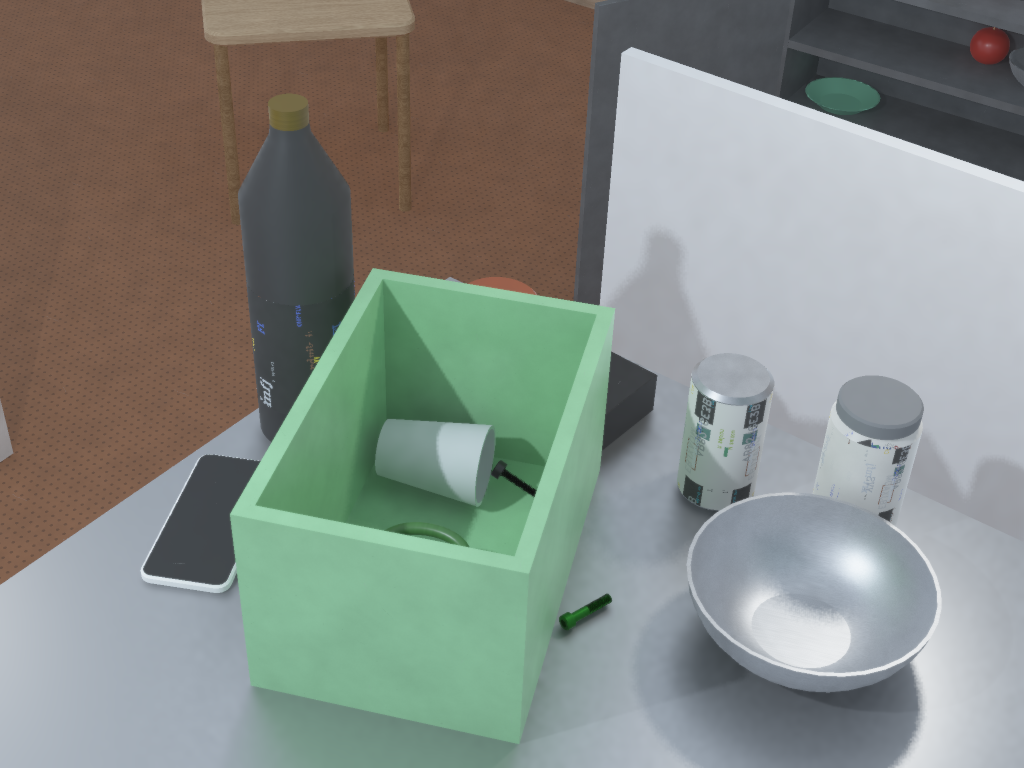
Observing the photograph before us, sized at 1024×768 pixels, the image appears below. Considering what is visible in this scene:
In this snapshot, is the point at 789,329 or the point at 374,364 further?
the point at 789,329

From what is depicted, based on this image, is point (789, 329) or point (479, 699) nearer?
point (479, 699)

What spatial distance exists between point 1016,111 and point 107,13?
8.587ft

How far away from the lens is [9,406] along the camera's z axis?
2700 mm

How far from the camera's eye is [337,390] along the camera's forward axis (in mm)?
1083

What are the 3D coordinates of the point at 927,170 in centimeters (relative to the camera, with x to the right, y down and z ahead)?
(41.3, -21.2, 142.9)

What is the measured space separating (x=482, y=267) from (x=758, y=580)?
6.727 ft

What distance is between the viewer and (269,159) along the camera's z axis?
109.4 cm

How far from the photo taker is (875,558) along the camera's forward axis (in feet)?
3.67

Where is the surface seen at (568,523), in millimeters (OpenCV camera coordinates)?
(42, 104, 1071)

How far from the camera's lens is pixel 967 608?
112.3 cm

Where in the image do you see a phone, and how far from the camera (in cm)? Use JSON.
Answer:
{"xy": [201, 528], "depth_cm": 115.3}

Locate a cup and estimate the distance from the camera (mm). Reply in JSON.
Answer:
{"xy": [438, 457], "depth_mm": 1156}

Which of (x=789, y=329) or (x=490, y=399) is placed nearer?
(x=490, y=399)

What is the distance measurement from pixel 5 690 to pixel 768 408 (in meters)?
0.61

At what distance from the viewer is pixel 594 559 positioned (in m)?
1.15

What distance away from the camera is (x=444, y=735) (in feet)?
3.32

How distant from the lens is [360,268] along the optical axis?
310.2 cm

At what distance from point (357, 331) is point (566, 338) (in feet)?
0.55
